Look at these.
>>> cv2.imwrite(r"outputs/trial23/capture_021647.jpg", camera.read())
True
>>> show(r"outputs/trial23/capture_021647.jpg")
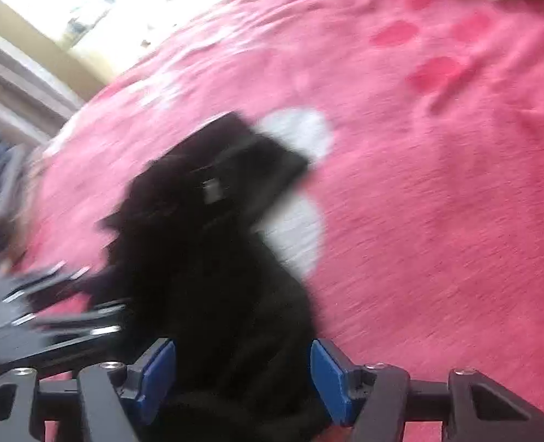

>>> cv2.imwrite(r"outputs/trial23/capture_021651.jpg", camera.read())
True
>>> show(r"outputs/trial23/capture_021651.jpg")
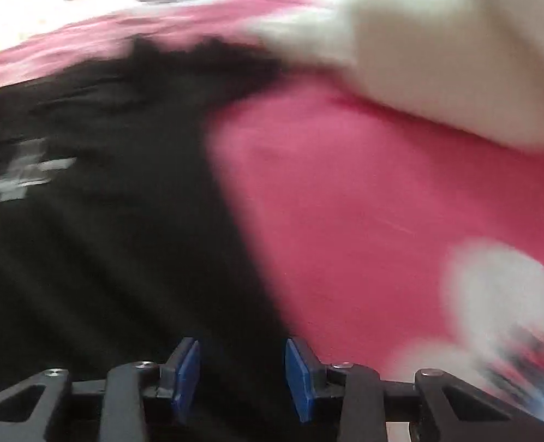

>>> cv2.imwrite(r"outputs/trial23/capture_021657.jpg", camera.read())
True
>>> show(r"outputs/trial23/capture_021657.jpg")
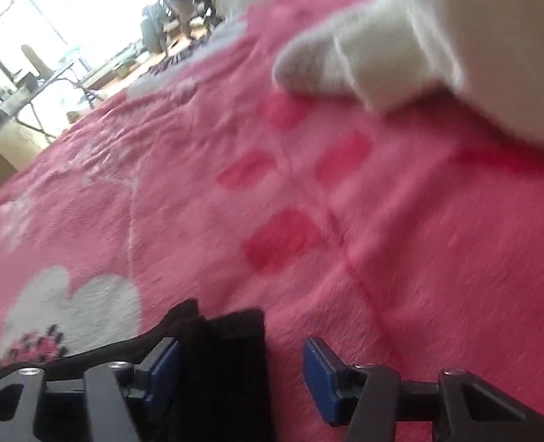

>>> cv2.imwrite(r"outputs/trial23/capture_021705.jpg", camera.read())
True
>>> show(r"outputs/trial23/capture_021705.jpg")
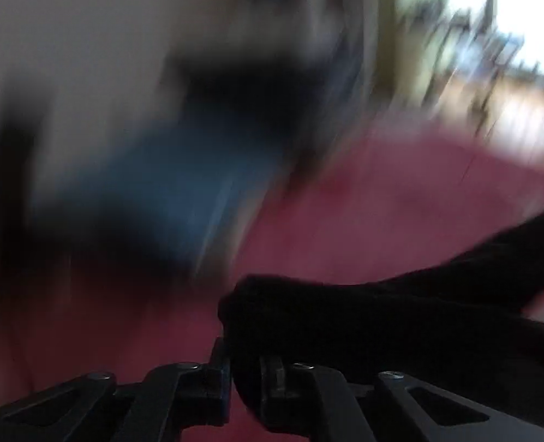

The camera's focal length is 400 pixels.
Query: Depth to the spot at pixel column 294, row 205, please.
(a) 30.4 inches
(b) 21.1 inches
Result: (b)
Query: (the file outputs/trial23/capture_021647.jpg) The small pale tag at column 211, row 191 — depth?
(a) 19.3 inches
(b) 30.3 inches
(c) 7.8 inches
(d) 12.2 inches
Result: (d)
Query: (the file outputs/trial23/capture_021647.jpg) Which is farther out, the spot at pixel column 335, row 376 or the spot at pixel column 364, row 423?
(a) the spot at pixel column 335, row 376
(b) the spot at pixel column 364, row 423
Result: (a)
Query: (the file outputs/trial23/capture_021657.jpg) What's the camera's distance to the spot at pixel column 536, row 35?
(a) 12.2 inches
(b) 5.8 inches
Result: (b)
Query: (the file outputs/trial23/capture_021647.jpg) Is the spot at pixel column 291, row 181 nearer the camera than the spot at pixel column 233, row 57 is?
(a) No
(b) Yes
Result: (b)
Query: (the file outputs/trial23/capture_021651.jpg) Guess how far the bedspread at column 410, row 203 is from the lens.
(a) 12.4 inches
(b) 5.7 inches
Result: (a)
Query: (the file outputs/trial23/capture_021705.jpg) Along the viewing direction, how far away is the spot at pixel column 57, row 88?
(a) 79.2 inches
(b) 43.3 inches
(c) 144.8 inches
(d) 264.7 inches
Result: (b)
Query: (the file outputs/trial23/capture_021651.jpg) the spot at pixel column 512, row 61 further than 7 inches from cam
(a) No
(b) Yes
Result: (b)
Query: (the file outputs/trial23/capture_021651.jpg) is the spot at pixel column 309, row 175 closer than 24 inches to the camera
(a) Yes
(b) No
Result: (a)
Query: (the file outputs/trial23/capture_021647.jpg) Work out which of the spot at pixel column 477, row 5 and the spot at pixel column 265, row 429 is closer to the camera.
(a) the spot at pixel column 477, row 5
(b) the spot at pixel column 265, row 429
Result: (b)
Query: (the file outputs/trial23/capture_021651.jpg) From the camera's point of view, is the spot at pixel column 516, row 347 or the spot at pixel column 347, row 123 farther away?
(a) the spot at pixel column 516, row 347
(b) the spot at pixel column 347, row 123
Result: (b)
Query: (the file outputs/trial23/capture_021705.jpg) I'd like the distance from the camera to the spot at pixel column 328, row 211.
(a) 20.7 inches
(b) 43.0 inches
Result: (a)
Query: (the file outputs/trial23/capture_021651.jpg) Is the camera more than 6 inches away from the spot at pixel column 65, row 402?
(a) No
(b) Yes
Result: (a)
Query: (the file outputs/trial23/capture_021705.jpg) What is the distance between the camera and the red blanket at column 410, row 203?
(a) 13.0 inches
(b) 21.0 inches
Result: (b)
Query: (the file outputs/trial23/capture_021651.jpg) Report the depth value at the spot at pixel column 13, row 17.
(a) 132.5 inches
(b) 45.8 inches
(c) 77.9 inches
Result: (c)
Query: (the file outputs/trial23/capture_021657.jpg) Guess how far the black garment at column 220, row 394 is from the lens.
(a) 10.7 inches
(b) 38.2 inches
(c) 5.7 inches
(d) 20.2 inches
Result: (c)
